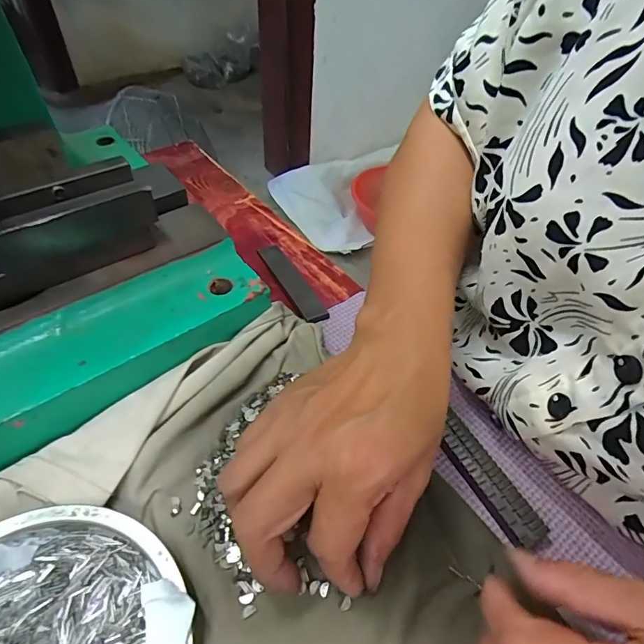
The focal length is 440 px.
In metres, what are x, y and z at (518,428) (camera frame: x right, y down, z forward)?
(0.105, 0.057, 0.237)

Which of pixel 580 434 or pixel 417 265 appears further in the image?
pixel 417 265

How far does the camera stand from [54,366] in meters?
0.230

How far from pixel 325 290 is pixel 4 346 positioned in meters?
0.218

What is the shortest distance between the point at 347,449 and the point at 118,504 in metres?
0.130

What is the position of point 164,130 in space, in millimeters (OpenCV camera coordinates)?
(-362, -439, 1015)

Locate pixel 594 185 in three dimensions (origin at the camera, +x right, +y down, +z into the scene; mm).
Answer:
(113, -57, 184)

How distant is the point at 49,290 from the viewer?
0.247 meters

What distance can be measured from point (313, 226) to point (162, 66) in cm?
138.9

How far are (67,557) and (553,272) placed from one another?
0.874 ft

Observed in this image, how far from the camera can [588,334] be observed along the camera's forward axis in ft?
0.668

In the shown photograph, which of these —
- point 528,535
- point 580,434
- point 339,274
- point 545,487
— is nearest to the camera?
point 580,434

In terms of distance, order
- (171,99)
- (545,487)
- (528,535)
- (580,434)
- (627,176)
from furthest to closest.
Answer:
(171,99)
(545,487)
(528,535)
(580,434)
(627,176)

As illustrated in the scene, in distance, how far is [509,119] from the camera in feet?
0.813

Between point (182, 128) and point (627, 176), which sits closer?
point (627, 176)

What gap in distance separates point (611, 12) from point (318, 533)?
0.244 m

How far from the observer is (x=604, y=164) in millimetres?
180

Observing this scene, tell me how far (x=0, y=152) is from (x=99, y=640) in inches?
9.13

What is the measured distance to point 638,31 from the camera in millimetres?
172

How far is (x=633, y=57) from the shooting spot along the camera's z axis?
17.3 centimetres

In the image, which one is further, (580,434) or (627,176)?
(580,434)

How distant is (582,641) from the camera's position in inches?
5.76

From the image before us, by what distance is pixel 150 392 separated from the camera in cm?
25.0
